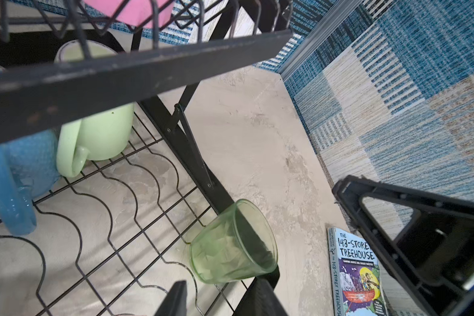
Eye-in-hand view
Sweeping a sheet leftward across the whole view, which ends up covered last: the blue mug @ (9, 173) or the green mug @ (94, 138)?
the blue mug

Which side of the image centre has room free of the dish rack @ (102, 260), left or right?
right

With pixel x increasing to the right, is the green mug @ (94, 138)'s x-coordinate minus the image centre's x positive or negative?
negative

